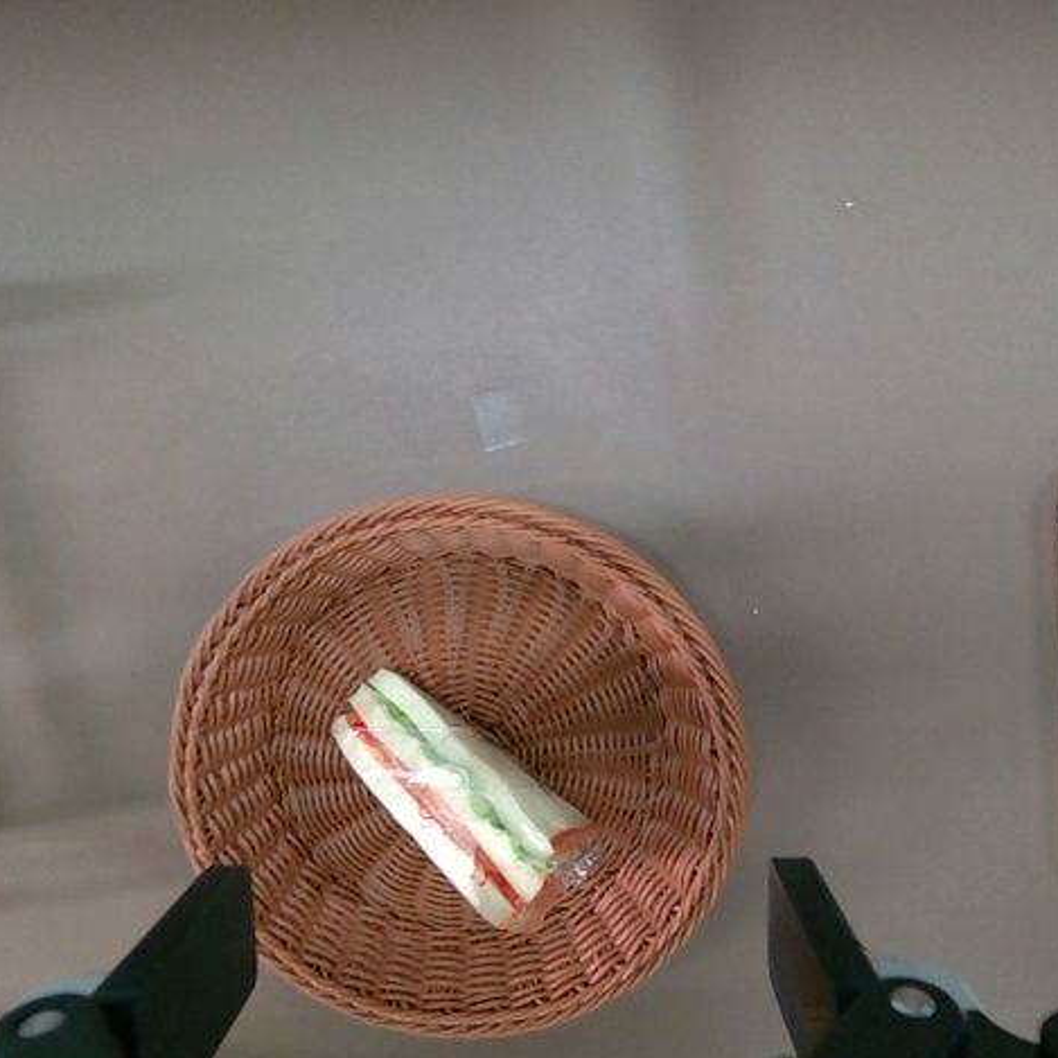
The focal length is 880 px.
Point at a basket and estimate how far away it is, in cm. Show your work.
Position in the image: (271, 677)
Edge pixels: (290, 539), (632, 985)
Size in the image = sqrt((632 - 290)^2 + (985 - 539)^2) = 562 px
True size ≈ 28.9 cm
Depth = focal length * true size / size in the image = 880 * 28.9 / 562 = 45.3 cm
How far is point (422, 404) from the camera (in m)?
0.469
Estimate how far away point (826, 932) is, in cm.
12.1
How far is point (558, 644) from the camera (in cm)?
47.5
